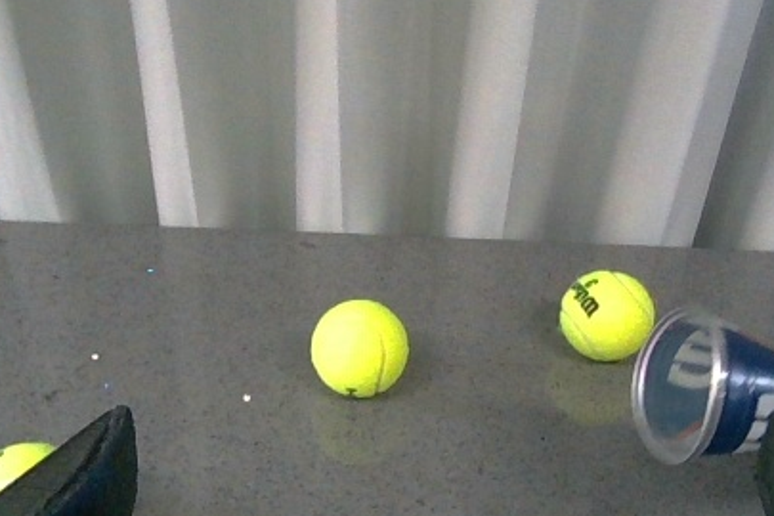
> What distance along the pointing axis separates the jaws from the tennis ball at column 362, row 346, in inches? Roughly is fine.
13 inches
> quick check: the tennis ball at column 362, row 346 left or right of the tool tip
left
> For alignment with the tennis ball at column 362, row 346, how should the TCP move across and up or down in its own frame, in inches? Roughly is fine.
1 inch left and 9 inches down
